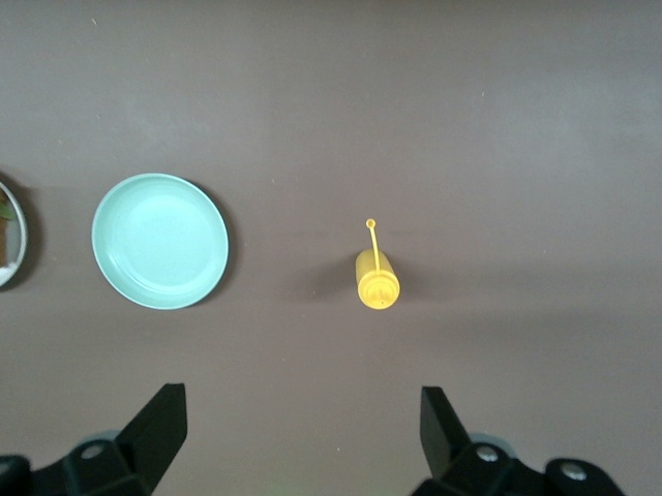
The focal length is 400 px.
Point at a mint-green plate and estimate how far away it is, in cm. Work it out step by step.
Location: (159, 233)
Opposite edges: (92, 241), (228, 241)
Size in the image = 228 - 92 = 136 px
Actual size ~ 19.9 cm
Distance = focal length * actual size / size in the image = 400 * 19.9 / 136 = 58.5 cm
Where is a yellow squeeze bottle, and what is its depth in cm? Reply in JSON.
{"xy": [378, 283], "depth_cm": 44.7}
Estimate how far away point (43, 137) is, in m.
0.578
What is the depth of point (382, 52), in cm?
54.2
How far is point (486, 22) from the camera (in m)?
0.532
